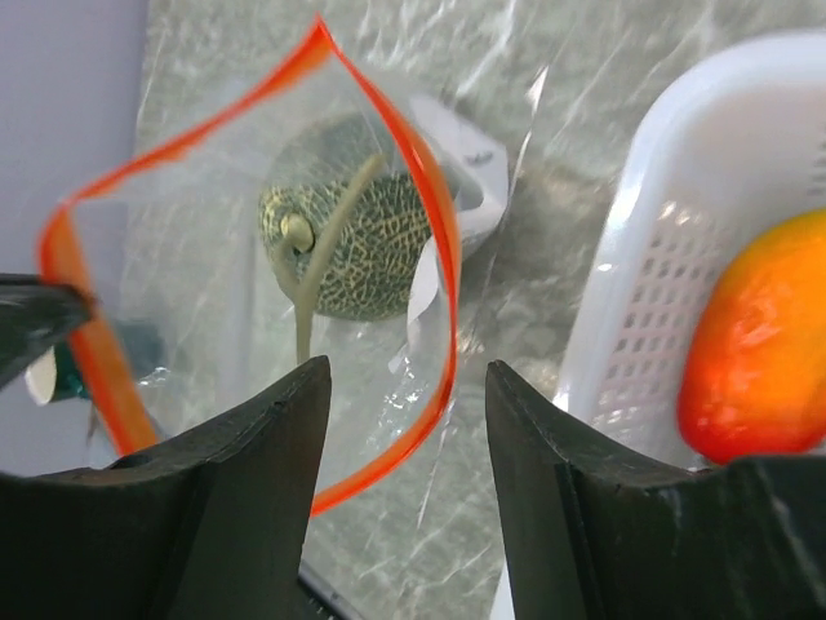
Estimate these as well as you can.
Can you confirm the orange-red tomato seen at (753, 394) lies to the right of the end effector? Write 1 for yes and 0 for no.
1
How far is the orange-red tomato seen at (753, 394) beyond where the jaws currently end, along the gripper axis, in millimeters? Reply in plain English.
For the fingertips to be even with the orange-red tomato seen at (753, 394), the arm must advance 18 millimeters.
